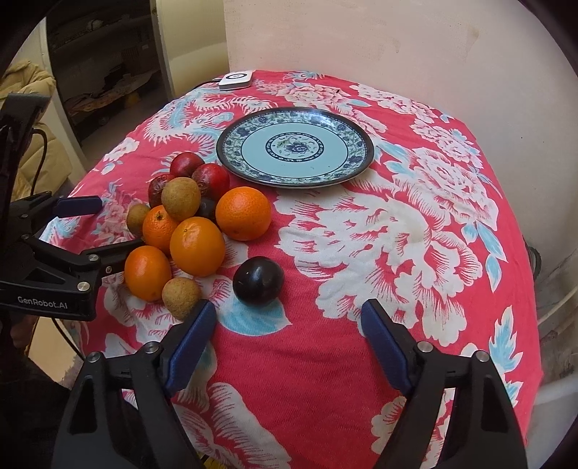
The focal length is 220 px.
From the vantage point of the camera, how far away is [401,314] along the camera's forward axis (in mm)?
117

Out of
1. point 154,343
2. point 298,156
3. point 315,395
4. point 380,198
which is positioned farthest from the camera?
point 298,156

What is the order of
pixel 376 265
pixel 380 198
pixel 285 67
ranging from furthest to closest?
pixel 285 67 → pixel 380 198 → pixel 376 265

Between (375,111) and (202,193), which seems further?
(375,111)

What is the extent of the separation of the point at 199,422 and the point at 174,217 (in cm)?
11.7

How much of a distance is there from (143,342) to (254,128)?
0.739 ft

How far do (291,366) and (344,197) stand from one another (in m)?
0.126

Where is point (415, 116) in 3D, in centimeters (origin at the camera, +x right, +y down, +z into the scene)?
(21.3, -21.4, 28.8)

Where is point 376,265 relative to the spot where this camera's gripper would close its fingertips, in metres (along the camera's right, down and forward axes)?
(0.055, -0.022, 0.006)

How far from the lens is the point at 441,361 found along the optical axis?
0.193 ft

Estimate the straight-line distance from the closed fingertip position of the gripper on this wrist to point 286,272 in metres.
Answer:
0.019

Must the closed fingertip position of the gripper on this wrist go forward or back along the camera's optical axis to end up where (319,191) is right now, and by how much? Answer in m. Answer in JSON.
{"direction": "forward", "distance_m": 0.042}

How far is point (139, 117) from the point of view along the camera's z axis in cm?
157.1

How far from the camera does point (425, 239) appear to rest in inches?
5.78

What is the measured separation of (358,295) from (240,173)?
0.121m

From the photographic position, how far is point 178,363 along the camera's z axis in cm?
6.6

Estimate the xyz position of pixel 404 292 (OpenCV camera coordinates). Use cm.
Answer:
(7.2, 3.1, 12.5)

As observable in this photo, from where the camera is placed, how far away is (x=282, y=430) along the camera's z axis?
0.081 m

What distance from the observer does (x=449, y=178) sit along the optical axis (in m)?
0.192

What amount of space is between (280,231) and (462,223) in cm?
16.3

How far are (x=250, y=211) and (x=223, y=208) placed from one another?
17mm

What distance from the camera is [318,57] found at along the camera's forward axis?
1.105 ft

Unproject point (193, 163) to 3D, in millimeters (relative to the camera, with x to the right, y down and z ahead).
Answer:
(-77, -64, 159)

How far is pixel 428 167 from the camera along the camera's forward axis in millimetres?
197

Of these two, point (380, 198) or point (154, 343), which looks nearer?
point (154, 343)

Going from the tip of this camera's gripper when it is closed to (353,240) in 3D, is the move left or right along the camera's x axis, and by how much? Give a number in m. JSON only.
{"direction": "right", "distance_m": 0.042}

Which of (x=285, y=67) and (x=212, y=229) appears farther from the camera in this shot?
(x=285, y=67)
